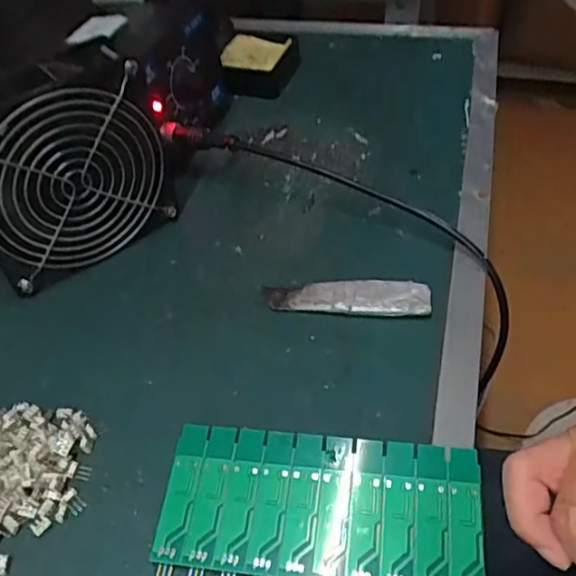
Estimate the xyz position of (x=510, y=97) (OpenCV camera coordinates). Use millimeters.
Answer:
(620, -531, 1687)

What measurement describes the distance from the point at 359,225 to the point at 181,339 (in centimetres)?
14.3

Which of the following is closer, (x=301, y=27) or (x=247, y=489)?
(x=247, y=489)

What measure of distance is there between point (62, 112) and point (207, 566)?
0.793 ft

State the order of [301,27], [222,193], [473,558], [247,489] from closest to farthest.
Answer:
1. [473,558]
2. [247,489]
3. [222,193]
4. [301,27]

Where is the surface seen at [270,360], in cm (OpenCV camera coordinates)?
(-1.0, 4.0, 33.4)

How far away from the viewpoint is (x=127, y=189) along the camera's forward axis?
1.245 feet

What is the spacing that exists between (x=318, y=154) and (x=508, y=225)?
1.103m

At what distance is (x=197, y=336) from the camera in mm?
350

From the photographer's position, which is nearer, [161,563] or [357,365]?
[161,563]

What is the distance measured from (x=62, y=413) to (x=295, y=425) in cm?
12.1

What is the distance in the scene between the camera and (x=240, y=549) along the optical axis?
0.260 meters

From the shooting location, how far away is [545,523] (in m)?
0.219

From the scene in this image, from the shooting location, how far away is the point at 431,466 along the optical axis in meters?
0.271

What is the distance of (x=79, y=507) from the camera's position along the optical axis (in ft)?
0.930

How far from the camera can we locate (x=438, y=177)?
1.462ft

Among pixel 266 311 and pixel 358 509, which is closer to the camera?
pixel 358 509

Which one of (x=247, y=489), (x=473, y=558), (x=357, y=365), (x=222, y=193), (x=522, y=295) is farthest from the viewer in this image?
(x=522, y=295)

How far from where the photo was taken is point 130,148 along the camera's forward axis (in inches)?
14.44

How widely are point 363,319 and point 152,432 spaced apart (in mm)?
132

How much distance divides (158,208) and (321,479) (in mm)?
216

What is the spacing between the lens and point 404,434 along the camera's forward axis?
30.3cm

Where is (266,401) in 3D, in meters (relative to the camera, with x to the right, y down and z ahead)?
(-0.011, 0.059, 0.315)
